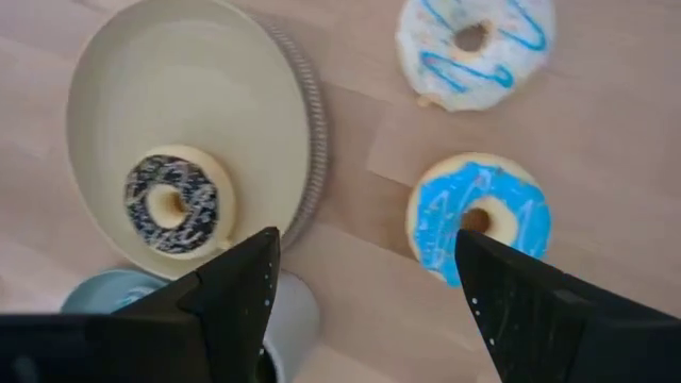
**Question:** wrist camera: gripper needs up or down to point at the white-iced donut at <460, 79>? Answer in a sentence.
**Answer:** To be aimed dead at the white-iced donut at <460, 79>, I should move in my camera view up.

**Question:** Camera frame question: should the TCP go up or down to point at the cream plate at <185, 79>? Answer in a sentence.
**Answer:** In the camera picture, the jaws need to travel toward the cream plate by going up.

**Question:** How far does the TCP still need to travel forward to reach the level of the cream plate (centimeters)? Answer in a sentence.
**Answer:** The gripper's remaining advance to be level with the cream plate is 17.4 cm.

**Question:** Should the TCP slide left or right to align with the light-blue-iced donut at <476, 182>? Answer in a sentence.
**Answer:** The light-blue-iced donut at <476, 182> is positioned to the gripper's right.

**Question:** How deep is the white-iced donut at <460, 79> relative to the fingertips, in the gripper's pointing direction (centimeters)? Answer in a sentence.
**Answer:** Along where the gripper points, the separation between its tips and the white-iced donut at <460, 79> is 10.4 cm.

